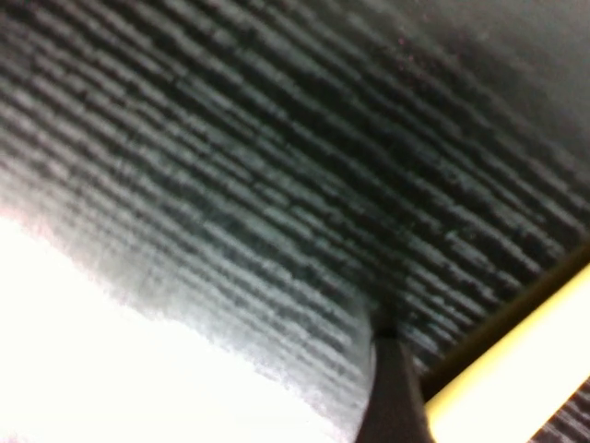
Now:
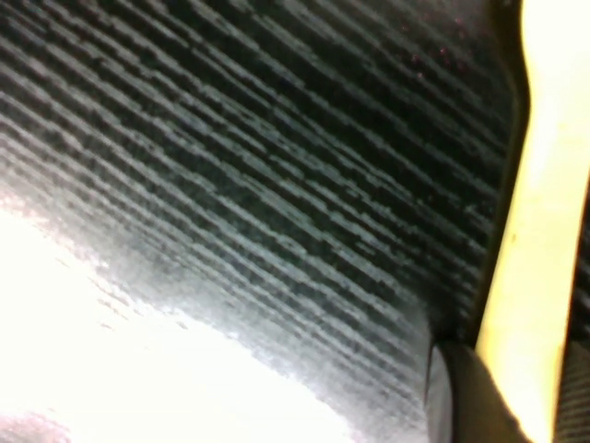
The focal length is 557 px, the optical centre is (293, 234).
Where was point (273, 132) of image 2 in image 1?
[257, 161]
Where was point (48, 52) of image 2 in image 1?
[33, 85]
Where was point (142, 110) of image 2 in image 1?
[128, 140]
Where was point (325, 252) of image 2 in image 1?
[310, 276]
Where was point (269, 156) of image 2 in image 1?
[254, 183]
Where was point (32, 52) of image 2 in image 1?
[18, 84]
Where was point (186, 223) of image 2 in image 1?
[172, 248]
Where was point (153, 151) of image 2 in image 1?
[139, 180]
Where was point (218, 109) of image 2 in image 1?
[204, 138]
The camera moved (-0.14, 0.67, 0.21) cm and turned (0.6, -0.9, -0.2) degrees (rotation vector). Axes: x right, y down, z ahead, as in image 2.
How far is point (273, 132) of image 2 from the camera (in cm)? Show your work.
Same point in image 1: (257, 161)
Lens distortion: small
Without the rotation = (257, 161) rotated by (-0.6, 0.9, 0.2) degrees = (266, 167)
Shift in y = 167 - 132 = 35 px
Pixels from centre = 167 - 234 = -67 px
Depth = (focal length * move down - pixels from centre * move ahead) / shift = (557 * 0.67 - (-67) * 0.21) / 35 = (373.19 - (-14.07)) / 35 = 387.26 / 35 = 11.1 cm
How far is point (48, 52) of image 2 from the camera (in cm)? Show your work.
Same point in image 1: (33, 85)
Lens distortion: small
Without the rotation = (33, 85) rotated by (-0.6, 0.9, 0.2) degrees = (45, 91)
Shift in y = 91 - 52 = 39 px
Pixels from centre = 91 - 234 = -143 px
Depth = (focal length * move down - pixels from centre * move ahead) / shift = (557 * 0.67 - (-143) * 0.21) / 39 = (373.19 - (-30.03)) / 39 = 403.22 / 39 = 10.3 cm
